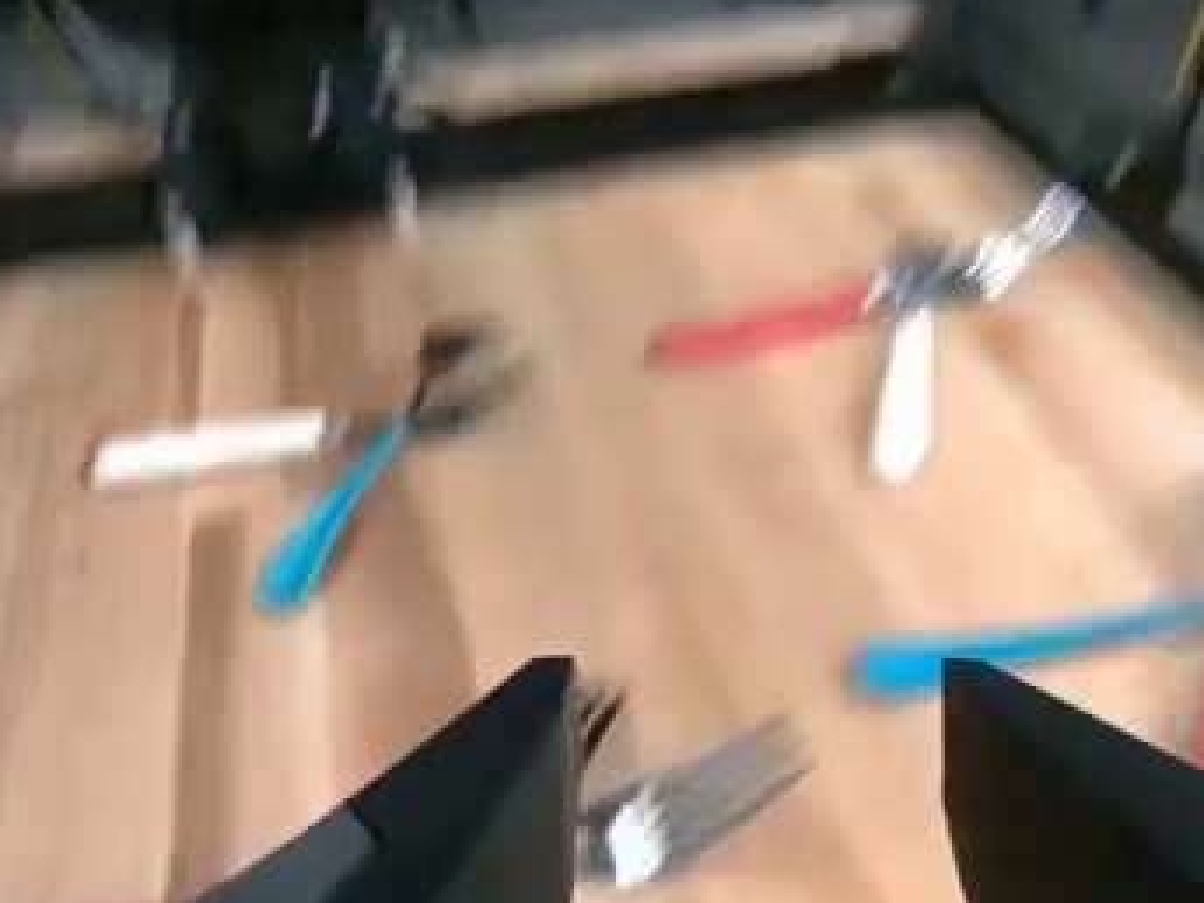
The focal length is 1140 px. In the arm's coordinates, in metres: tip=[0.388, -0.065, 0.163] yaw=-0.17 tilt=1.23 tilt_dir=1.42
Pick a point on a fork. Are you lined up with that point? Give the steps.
Fork: at (670, 813)
Spot straight below the gripper: below the picture
Offset right in the picture ~ -0.019 m
Offset up in the picture ~ 0.108 m
Picture right, in the arm's axes = (cos(yaw), sin(yaw)) = (cos(-0.17), sin(-0.17)) = (0.986, -0.169)
Picture up, in the arm's axes = (-sin(yaw), cos(yaw)) = (0.169, 0.986)
Move = offset right * picture right + offset up * picture up = -0.019 * (0.986, -0.169) + 0.108 * (0.169, 0.986) = (0.000, 0.110) m
New position = tip + move = (0.388, -0.065) + (0.000, 0.110) = (0.388, 0.045) m
Length of the move = sqrt(0.000**2 + 0.110**2) = 0.110 m
Lined up (within 0.02 m)? 0.110 >= 0.02, so no
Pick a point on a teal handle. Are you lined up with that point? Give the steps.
Teal handle: at (897, 663)
Spot straight below the gripper: below the picture
Offset right in the picture ~ 0.049 m
Offset up in the picture ~ 0.157 m
Picture right, in the arm's axes = (cos(yaw), sin(yaw)) = (cos(-0.17), sin(-0.17)) = (0.986, -0.169)
Picture up, in the arm's axes = (-sin(yaw), cos(yaw)) = (0.169, 0.986)
Move = offset right * picture right + offset up * picture up = 0.049 * (0.986, -0.169) + 0.157 * (0.169, 0.986) = (0.075, 0.147) m
New position = tip + move = (0.388, -0.065) + (0.075, 0.147) = (0.463, 0.082) m
Length of the move = sqrt(0.075**2 + 0.147**2) = 0.165 m
Lined up (within 0.02 m)? 0.165 >= 0.02, so no
